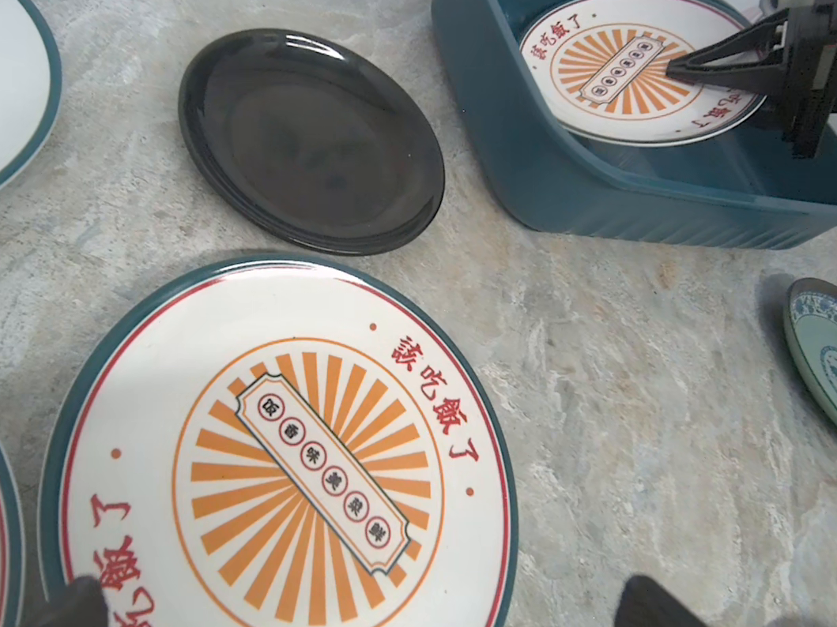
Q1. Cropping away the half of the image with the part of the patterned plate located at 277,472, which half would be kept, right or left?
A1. right

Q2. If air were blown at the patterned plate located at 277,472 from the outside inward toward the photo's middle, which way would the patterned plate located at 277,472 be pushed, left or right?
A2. right

